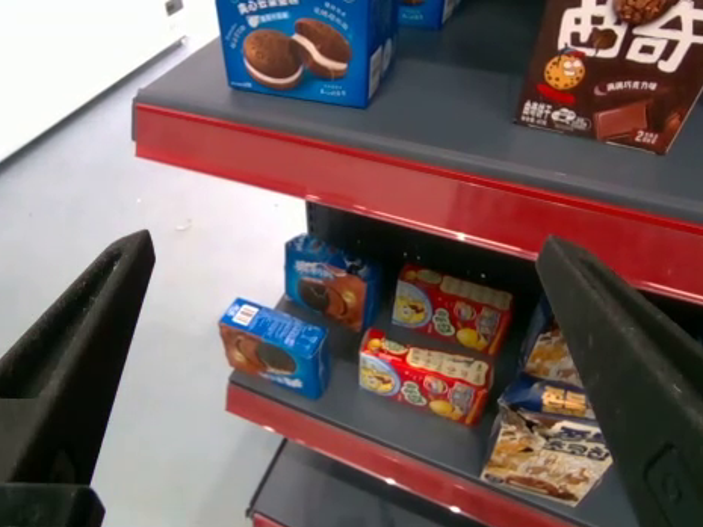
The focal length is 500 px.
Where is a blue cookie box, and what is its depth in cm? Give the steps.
Position in the image: (298, 337)
Endpoints: (222, 321), (328, 368)
Size in pixels = √((328 - 222)² + (368 - 321)²) = 116 px
Real size ≈ 14.2 cm
Distance from the camera = focal length × real size / size in pixels = 500 × 14.2 / 116 = 61.2 cm
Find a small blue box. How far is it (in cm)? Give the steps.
Position in the image: (331, 278)
Endpoints: (286, 262), (377, 303)
Size in pixels = √((377 - 286)² + (303 - 262)²) = 100 px
Real size ≈ 13.7 cm
Distance from the camera = focal length × real size / size in pixels = 500 × 13.7 / 100 = 68.5 cm
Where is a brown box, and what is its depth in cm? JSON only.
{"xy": [628, 53], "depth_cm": 26.5}
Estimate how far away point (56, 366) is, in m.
0.09
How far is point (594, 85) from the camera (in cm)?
28.2
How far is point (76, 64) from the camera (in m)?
2.16
